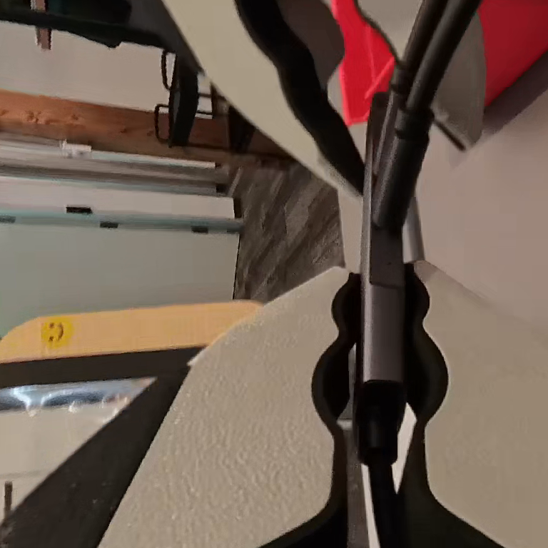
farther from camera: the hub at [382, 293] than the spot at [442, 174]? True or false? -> False.
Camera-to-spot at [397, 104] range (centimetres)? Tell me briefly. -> Roughly 11.0 centimetres from the viewpoint.
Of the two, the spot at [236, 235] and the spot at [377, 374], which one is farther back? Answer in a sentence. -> The spot at [236, 235] is the more distant one.
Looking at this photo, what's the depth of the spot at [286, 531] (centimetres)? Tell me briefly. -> 6.8 centimetres from the camera.
